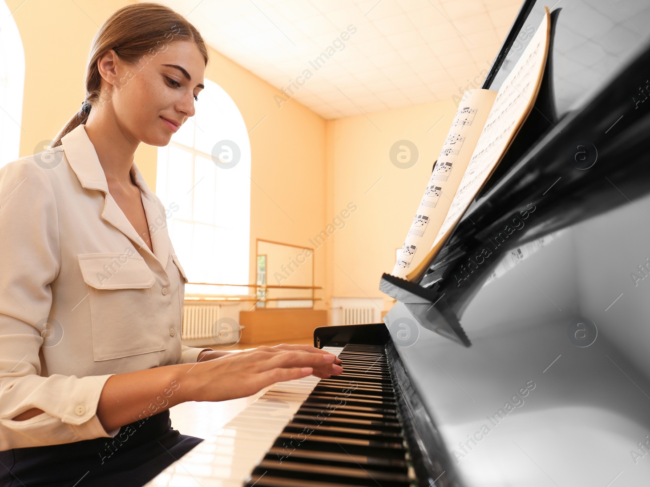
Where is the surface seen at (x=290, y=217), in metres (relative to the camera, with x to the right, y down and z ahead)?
(-0.68, -0.51, 8.32)

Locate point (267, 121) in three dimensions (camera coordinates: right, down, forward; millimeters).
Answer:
(-1071, -2248, 7774)

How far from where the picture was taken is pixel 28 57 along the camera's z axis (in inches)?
163

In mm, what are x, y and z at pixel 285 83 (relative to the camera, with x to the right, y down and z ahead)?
(-744, -2994, 7887)

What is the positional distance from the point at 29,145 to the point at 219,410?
10.7 feet

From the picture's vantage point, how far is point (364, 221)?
912 centimetres

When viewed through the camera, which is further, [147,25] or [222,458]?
[147,25]

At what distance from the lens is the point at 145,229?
1.09m

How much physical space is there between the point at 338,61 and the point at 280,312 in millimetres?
4414

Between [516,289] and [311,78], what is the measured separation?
25.6 ft

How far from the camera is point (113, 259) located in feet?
2.75

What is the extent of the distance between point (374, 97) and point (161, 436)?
834 cm

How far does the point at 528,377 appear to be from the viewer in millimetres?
398

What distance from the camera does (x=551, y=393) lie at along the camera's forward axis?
354mm

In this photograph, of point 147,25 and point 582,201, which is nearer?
point 582,201

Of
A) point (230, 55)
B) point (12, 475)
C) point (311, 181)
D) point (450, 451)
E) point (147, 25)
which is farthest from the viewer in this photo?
point (311, 181)

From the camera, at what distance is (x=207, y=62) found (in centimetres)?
109

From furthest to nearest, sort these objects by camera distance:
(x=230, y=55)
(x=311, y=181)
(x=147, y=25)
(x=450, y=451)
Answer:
1. (x=311, y=181)
2. (x=230, y=55)
3. (x=147, y=25)
4. (x=450, y=451)

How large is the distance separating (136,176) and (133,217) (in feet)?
0.50

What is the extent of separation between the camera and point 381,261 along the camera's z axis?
8779 millimetres

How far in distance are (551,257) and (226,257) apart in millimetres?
6877

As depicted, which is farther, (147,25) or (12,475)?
(147,25)

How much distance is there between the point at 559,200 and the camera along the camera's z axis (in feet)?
1.63
